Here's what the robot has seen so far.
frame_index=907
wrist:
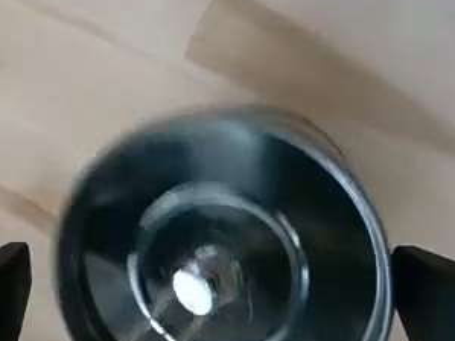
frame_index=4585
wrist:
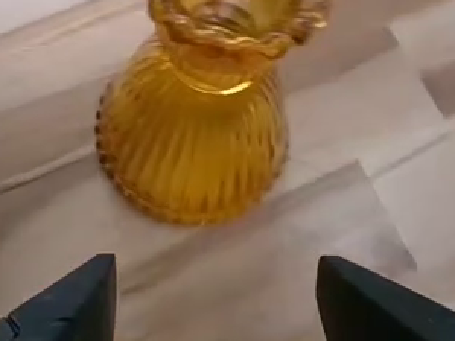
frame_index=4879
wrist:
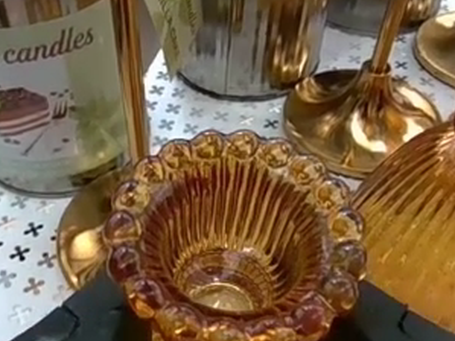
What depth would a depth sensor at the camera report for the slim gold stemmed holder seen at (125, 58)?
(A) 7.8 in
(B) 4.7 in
(B) 4.7 in
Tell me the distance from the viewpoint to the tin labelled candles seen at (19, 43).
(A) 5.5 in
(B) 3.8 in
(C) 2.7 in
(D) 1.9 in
(A) 5.5 in
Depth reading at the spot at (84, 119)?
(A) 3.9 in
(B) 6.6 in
(B) 6.6 in
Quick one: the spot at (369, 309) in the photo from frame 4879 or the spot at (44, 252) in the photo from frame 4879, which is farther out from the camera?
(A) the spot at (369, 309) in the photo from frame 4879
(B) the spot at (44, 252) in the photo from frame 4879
(B) the spot at (44, 252) in the photo from frame 4879
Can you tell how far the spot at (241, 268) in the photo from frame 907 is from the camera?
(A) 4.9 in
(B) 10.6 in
(A) 4.9 in
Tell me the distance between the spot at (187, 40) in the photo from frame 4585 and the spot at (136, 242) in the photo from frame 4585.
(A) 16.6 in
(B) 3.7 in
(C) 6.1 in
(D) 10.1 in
(B) 3.7 in
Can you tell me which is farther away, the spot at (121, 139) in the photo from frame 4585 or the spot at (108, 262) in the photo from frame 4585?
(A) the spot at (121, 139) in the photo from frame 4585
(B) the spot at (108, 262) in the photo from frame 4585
(A) the spot at (121, 139) in the photo from frame 4585
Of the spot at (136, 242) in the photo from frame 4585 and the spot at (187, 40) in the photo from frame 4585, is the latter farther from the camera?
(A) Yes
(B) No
(B) No
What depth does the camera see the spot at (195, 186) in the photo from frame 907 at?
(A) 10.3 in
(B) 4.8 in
(B) 4.8 in
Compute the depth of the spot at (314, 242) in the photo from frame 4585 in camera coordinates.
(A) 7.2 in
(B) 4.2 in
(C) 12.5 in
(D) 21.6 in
(A) 7.2 in
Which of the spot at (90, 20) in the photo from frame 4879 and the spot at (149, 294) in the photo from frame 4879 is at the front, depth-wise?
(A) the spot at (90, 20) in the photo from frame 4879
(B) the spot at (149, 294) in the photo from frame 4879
(B) the spot at (149, 294) in the photo from frame 4879
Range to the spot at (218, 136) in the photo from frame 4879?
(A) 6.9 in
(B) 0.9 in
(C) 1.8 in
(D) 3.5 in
(D) 3.5 in
